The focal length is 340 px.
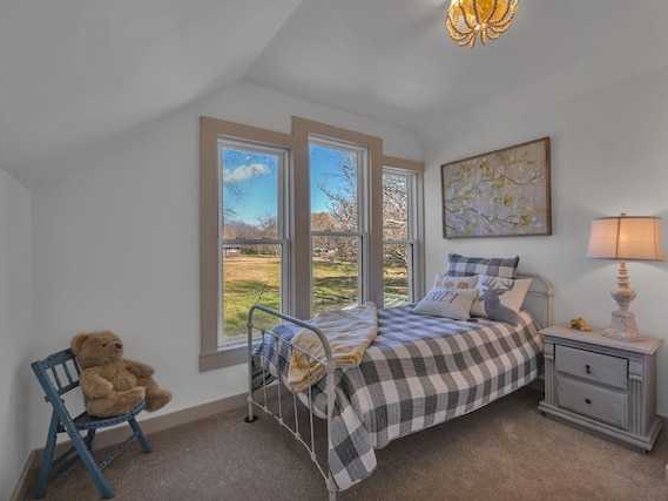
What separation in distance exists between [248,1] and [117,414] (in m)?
2.11

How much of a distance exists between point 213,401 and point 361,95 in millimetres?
2781

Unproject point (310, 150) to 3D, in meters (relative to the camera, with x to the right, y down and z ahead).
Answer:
(-0.21, -0.94, 3.16)

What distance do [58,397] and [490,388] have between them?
2347 mm

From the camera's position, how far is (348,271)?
3403mm

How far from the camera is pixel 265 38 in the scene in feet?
6.73

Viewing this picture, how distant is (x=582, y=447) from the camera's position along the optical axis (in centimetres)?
197

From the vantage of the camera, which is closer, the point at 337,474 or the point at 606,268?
the point at 337,474

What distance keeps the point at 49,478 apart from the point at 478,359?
96.6 inches

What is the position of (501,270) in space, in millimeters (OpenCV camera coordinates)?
(1449, 171, 2819)

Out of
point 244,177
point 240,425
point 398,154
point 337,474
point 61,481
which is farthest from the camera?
point 398,154

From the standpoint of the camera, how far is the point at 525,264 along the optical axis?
2907mm

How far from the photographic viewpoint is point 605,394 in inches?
79.6

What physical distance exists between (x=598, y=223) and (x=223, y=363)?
2818mm

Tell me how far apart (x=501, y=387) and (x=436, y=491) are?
2.61 feet

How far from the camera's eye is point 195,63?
174 cm

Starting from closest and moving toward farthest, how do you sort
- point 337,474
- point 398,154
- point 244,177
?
point 337,474 < point 244,177 < point 398,154

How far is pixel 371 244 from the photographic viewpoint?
342 cm

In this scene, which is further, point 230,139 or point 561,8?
point 230,139

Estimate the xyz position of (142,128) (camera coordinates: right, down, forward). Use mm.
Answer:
(-1215, -780, 2199)

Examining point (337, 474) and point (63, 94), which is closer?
point (63, 94)

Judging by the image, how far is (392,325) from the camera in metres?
2.43

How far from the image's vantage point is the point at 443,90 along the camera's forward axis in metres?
2.94
